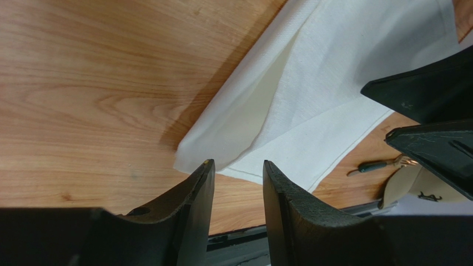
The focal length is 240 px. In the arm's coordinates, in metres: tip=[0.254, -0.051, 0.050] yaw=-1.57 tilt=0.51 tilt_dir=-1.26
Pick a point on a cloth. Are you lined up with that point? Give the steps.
Cloth: pixel (290, 116)
Where the gripper would land: (211, 124)
Gap right in the picture ≈ 0.074 m
Gap up in the picture ≈ -0.016 m (measured parallel to the ground, though from here the point appears above the landing spot)
Picture right, in the arm's axes = (cos(yaw), sin(yaw)) = (cos(-1.57), sin(-1.57)) = (0.001, -1.000)
Picture up, in the arm's axes = (-sin(yaw), cos(yaw)) = (1.000, 0.001)
Move = gap right * picture right + gap up * picture up = 0.074 * (0.001, -1.000) + (-0.016) * (1.000, 0.001) = (-0.016, -0.074) m
New position = tip + move = (0.254, -0.051) + (-0.016, -0.074) = (0.238, -0.125) m
Distance to move = sqrt((-0.016)^2 + (-0.074)^2) = 0.076 m
Lined up (within 0.02 m)? 0.076 >= 0.02, so no
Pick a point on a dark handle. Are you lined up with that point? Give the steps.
Dark handle: pixel (368, 166)
Where the gripper would land: (211, 124)
Gap right in the picture ≈ 0.276 m
Gap up in the picture ≈ -0.194 m
Picture right, in the arm's axes = (cos(yaw), sin(yaw)) = (cos(-1.57), sin(-1.57)) = (0.001, -1.000)
Picture up, in the arm's axes = (-sin(yaw), cos(yaw)) = (1.000, 0.001)
Move = gap right * picture right + gap up * picture up = 0.276 * (0.001, -1.000) + (-0.194) * (1.000, 0.001) = (-0.194, -0.276) m
New position = tip + move = (0.254, -0.051) + (-0.194, -0.276) = (0.060, -0.327) m
Distance to move = sqrt((-0.194)^2 + (-0.276)^2) = 0.337 m
Lined up (within 0.02 m)? 0.337 >= 0.02, so no
